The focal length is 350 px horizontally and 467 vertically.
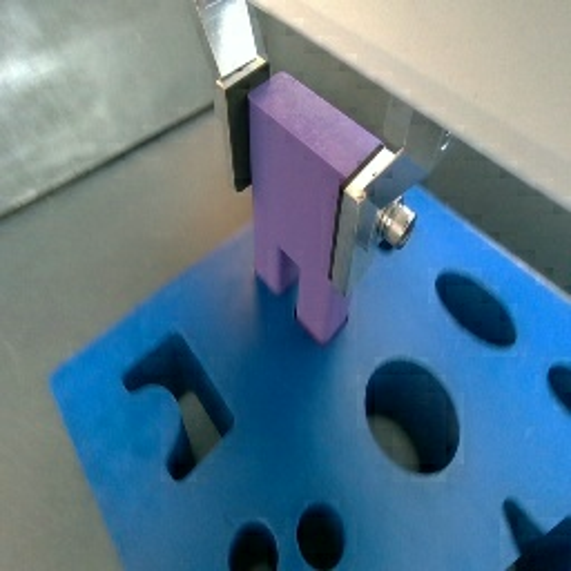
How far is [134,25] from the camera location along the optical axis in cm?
33.1

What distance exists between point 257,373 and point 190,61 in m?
0.293

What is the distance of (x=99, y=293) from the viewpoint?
0.247m

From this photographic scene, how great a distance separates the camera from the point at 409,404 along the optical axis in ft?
0.623

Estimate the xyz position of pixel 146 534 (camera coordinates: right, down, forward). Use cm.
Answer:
(-5.1, 7.1, 13.1)

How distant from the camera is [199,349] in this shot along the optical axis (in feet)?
0.562

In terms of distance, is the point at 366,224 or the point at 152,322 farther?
the point at 152,322

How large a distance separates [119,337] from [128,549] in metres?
0.074

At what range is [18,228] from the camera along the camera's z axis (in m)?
0.276

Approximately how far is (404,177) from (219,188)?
22.7 cm

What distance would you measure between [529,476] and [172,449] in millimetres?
153

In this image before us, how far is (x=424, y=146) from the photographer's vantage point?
3.68 inches

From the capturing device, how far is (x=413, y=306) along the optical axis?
0.188 m

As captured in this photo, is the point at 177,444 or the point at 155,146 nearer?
the point at 177,444

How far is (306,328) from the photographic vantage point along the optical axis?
17.7cm

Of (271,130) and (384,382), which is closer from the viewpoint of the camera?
(271,130)

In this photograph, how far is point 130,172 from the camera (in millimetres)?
314

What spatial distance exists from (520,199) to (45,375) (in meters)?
0.350

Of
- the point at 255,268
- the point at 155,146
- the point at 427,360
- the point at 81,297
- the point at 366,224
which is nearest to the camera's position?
the point at 366,224

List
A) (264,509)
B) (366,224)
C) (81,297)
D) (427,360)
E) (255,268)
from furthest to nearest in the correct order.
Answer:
(81,297), (255,268), (427,360), (264,509), (366,224)

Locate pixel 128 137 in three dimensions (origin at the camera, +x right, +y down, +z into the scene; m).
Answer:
(-0.141, -0.104, 0.324)

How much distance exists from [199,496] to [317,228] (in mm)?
93

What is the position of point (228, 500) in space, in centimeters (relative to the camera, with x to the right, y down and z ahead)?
(-2.0, 6.4, 13.8)
